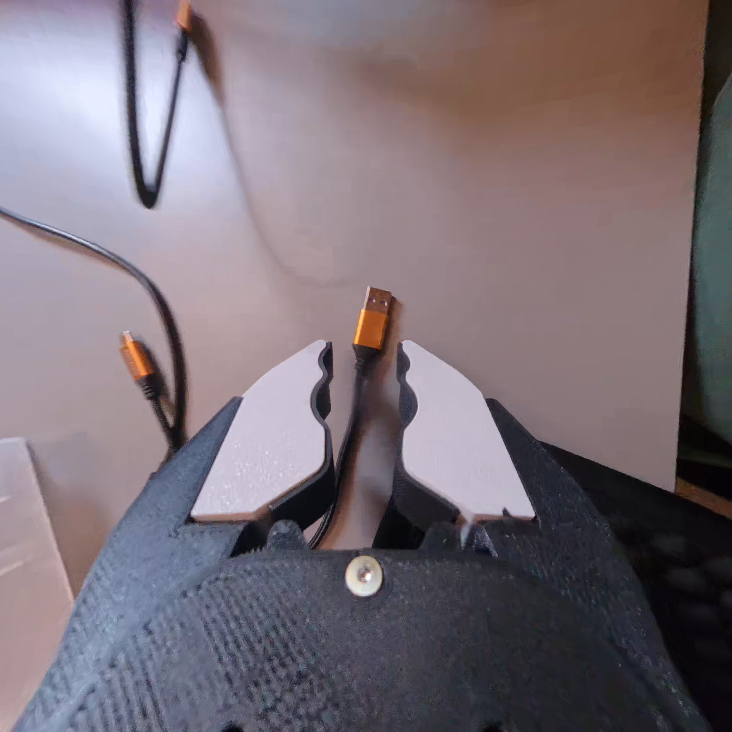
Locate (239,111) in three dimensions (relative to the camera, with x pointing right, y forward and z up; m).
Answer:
(-0.068, 0.164, 0.136)

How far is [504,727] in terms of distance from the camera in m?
0.037

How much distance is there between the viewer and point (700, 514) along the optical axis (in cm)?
12.9

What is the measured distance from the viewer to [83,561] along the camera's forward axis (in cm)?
17.9

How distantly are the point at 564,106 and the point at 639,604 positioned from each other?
19.4cm

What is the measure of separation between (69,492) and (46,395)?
0.191 feet

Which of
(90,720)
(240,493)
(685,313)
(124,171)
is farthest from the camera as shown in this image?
(124,171)

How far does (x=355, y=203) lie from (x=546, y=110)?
0.100 metres

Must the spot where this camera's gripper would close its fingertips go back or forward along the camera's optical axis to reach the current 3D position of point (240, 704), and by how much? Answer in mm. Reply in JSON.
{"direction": "back", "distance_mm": 106}

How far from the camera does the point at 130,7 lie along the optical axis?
0.169 m

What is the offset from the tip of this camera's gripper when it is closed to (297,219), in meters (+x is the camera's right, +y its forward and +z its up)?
(-0.036, 0.018, 0.068)

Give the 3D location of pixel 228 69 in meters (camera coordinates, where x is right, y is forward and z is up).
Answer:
(-0.074, 0.164, 0.159)

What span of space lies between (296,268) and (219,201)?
57mm

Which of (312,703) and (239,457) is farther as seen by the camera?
(239,457)

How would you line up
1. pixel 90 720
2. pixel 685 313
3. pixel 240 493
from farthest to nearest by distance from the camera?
pixel 685 313 > pixel 240 493 > pixel 90 720

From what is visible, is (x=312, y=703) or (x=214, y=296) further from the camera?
(x=214, y=296)

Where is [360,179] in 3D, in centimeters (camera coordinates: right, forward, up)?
(-0.3, 15.8, 9.6)

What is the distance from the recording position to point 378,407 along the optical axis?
0.158 meters

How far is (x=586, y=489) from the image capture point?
0.423 ft

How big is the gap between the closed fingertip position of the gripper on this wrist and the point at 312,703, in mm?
118

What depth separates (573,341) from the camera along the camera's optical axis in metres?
0.147

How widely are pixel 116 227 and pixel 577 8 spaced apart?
0.845ft

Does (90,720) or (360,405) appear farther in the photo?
(360,405)

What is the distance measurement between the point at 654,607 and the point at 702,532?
1.44 inches

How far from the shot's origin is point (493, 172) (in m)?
0.150

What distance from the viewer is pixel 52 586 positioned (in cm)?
16.6

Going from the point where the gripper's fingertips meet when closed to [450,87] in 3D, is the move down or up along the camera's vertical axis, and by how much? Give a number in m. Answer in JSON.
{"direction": "up", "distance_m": 0.129}
